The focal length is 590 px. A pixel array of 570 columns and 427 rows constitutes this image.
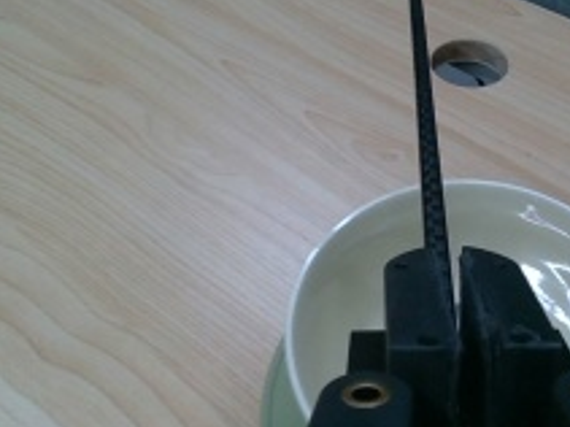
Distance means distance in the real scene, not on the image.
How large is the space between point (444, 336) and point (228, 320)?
0.673 feet

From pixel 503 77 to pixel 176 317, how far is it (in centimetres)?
24.1

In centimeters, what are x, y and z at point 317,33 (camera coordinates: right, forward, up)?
(2.4, 40.6, 12.0)

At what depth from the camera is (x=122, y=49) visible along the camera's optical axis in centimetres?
41.6

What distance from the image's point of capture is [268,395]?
0.24m

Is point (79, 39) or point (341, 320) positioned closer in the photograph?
point (341, 320)

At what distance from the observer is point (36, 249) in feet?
1.03

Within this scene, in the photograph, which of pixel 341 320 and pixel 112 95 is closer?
pixel 341 320

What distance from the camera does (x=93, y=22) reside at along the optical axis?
439 millimetres

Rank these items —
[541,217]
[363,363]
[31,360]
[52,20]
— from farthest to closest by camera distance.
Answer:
[52,20] → [31,360] → [541,217] → [363,363]

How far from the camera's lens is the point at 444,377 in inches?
2.87

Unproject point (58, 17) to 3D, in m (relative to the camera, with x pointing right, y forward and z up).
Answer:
(-0.151, 0.448, 0.133)

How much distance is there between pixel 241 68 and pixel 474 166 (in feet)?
0.54

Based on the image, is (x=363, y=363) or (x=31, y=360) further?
(x=31, y=360)

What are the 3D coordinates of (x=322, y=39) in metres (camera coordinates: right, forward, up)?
(0.027, 0.401, 0.115)

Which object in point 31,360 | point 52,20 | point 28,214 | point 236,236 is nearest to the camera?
point 31,360

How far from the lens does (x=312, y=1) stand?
0.43 m

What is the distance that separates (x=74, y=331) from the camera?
0.924 feet

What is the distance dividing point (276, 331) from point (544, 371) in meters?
0.20

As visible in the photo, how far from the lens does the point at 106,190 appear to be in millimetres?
335

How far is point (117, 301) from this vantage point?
0.946ft

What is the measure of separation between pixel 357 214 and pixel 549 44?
9.67 inches
